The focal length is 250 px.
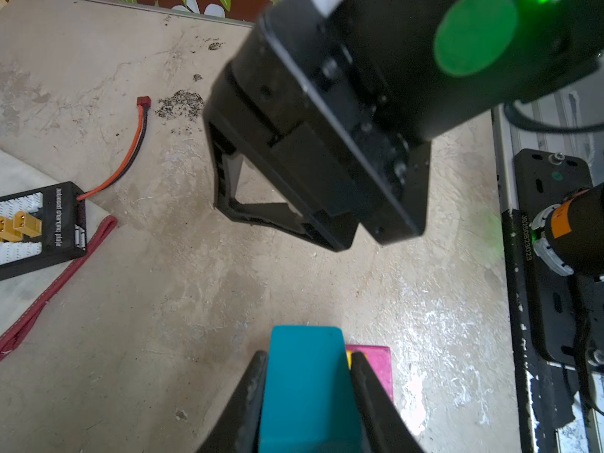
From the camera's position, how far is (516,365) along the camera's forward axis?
0.203 metres

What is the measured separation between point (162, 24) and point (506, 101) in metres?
0.464

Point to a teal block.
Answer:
(306, 395)

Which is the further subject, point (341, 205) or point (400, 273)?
point (400, 273)

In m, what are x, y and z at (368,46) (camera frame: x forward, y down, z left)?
(0.063, -0.043, -0.017)

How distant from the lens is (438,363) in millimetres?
204

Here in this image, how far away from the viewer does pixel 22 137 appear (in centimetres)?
29.1

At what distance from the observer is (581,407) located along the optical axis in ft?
0.623

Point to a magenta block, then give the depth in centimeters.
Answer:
(381, 360), 14.0 centimeters

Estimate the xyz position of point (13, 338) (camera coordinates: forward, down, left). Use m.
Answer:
(0.206, 0.082, 0.227)

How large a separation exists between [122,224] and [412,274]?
0.920ft

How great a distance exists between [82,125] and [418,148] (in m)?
0.372

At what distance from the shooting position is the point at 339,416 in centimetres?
7.3

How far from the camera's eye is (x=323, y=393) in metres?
0.078

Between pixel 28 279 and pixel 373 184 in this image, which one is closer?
pixel 373 184

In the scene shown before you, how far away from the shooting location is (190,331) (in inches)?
8.46

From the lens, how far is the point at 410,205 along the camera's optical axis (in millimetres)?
70

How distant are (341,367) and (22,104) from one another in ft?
1.488
